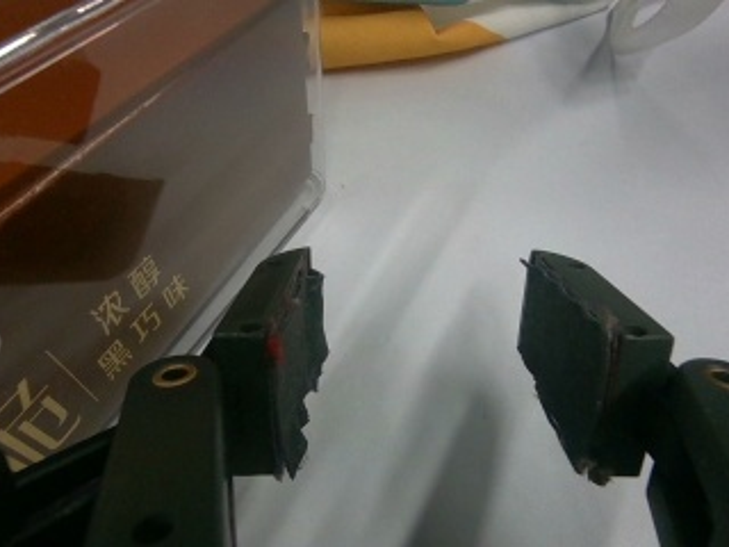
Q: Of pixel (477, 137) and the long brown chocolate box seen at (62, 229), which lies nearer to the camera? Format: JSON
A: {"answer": "long brown chocolate box seen at (62, 229)"}
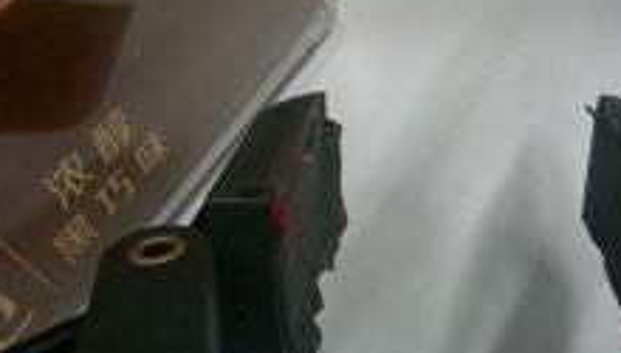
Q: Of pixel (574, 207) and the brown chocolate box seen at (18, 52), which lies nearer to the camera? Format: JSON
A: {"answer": "brown chocolate box seen at (18, 52)"}
